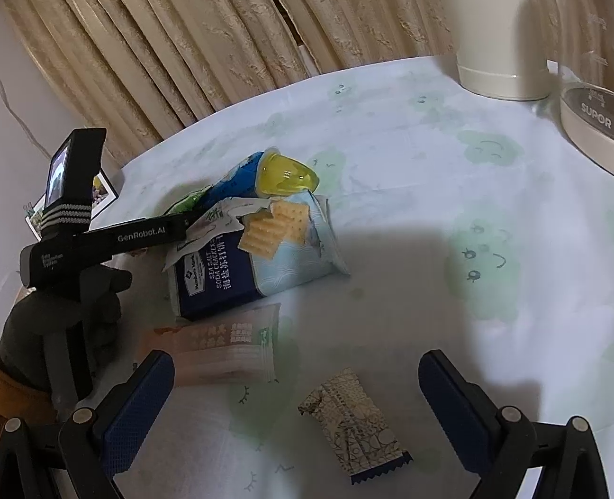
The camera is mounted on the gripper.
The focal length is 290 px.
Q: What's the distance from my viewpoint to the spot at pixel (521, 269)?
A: 12.2 cm.
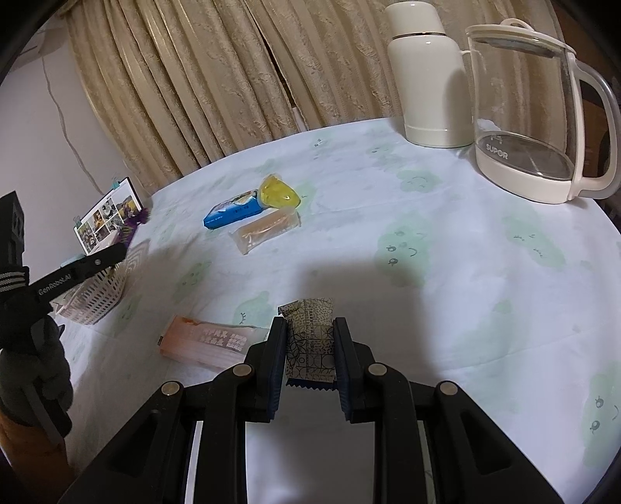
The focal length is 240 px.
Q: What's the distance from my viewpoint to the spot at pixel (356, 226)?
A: 22.1 cm.
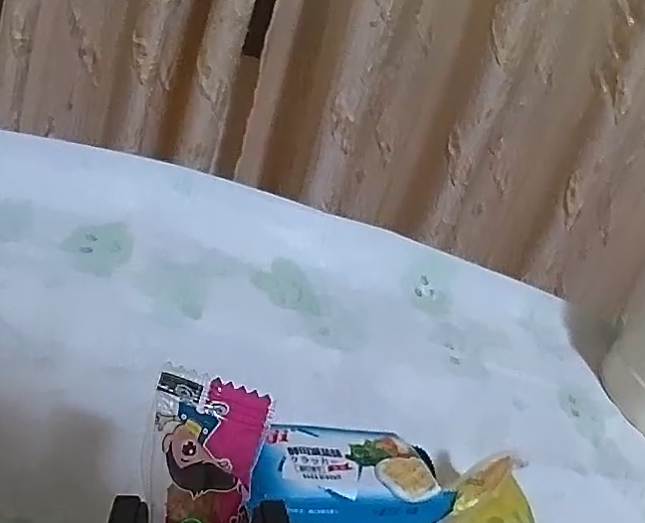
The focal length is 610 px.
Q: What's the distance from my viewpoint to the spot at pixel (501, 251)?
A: 103.5 cm.
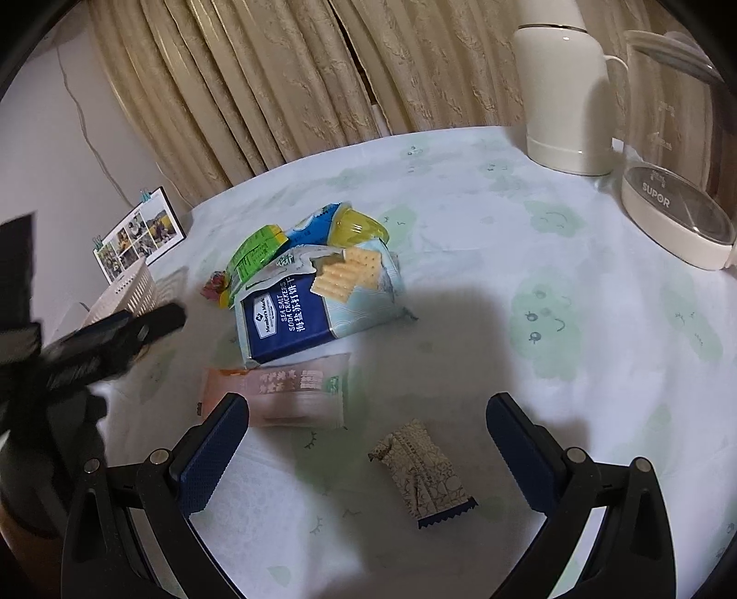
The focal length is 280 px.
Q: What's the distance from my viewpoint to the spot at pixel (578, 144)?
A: 20.7 cm.
